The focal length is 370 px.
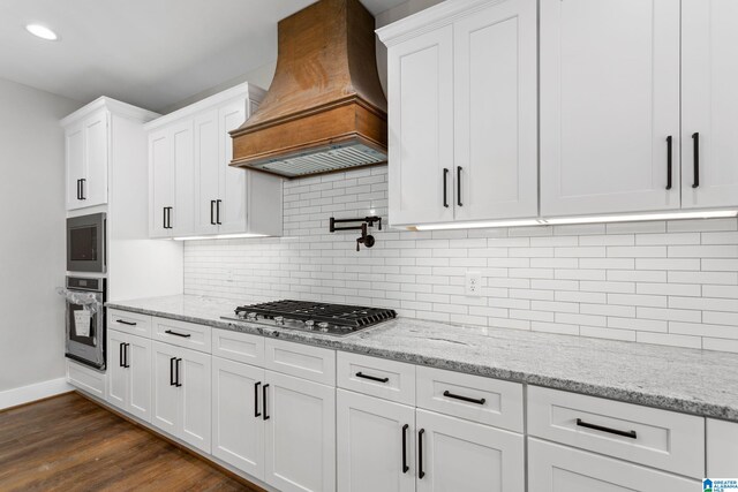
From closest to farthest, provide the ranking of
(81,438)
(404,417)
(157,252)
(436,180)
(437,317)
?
(404,417) → (436,180) → (437,317) → (81,438) → (157,252)

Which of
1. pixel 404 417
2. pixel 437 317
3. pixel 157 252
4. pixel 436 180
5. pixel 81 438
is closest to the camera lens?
pixel 404 417

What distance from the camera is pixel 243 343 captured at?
2053mm

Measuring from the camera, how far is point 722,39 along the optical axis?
123 centimetres

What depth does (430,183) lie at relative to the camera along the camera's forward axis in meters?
1.80

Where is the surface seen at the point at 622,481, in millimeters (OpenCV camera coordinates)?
(755, 702, 1106)

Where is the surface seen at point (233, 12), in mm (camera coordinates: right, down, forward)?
(-844, -1457, 2309)

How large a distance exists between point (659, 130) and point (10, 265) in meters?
4.60

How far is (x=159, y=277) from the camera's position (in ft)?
11.1

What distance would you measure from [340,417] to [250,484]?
94 centimetres

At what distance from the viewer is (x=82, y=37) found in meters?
2.58

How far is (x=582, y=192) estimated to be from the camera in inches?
57.0

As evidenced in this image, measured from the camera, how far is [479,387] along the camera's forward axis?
134 centimetres

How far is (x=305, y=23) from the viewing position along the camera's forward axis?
227 cm

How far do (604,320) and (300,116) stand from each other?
1.82 m

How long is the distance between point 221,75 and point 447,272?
8.47 feet

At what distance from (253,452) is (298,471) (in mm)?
338

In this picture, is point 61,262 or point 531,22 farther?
point 61,262

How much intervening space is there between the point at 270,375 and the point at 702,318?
6.42ft

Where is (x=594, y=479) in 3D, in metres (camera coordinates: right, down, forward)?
(0.70, 0.73, 1.15)

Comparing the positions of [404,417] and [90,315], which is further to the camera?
[90,315]

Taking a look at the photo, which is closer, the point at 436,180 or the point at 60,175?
the point at 436,180

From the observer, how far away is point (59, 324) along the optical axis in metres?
3.52
